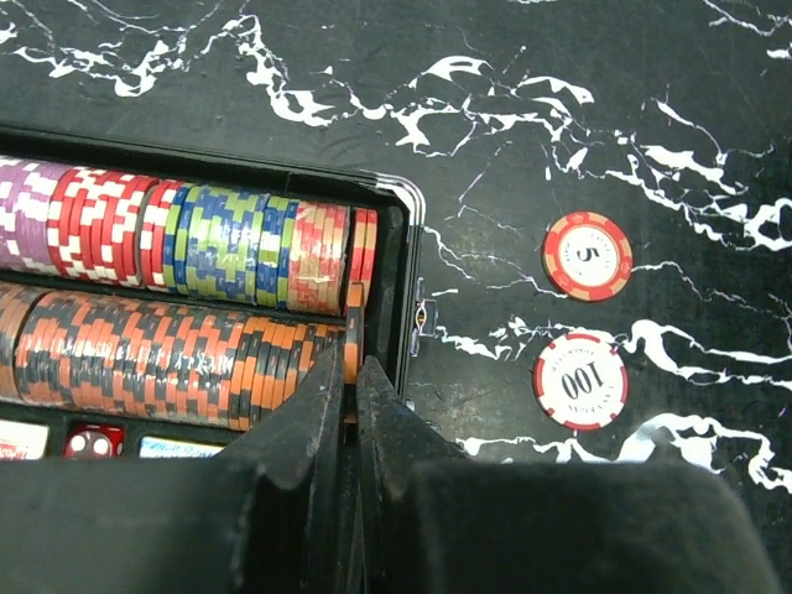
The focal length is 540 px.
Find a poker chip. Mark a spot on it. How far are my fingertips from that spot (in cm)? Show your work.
Where the fingertips would meet: at (349, 366), depth ≈ 14.9 cm
Poker chip: at (588, 256), depth ≈ 23.1 cm
Forward = object depth - fingertip depth = 23.1 - 14.9 = 8.2 cm
Right of the fingertips ≈ 10.2 cm
Down from the fingertips ≈ -3.7 cm
Straight-line distance = √(forward² + right² + down²) = √(8.2² + 10.2² + (-3.7)²) = 13.6 cm
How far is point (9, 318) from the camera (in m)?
0.17
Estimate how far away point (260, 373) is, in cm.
16.7
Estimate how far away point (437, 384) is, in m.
0.22
